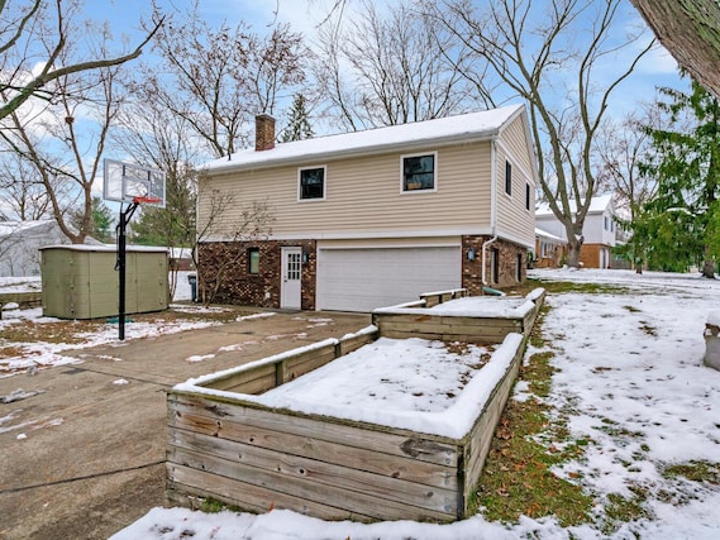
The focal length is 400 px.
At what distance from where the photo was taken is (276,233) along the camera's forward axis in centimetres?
1292

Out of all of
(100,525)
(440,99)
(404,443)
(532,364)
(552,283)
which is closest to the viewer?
(404,443)

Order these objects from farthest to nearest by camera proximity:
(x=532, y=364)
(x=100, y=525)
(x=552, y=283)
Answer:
(x=552, y=283), (x=532, y=364), (x=100, y=525)

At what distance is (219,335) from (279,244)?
526 centimetres

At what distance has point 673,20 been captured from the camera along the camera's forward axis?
9.36ft

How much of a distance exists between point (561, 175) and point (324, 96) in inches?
554

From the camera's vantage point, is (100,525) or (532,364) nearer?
(100,525)

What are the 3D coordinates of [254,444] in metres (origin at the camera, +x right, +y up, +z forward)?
(-0.56, -0.93, 2.15)

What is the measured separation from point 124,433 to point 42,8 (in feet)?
40.5

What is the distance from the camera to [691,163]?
1528cm

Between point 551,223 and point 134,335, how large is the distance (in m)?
33.4

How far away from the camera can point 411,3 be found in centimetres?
761

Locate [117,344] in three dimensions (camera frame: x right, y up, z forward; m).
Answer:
(-4.32, -1.33, 7.25)

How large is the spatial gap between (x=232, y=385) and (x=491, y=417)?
1.75 m

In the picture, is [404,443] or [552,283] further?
[552,283]

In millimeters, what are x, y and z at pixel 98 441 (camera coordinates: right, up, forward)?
(-2205, -1450, 3438)

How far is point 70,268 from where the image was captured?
31.0 feet

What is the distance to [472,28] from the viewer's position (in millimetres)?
18952

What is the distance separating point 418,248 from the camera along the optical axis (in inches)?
426

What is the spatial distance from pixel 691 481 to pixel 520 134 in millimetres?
12687

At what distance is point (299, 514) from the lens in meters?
2.06

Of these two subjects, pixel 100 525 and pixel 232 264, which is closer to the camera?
pixel 100 525

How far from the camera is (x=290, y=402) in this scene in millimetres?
2131
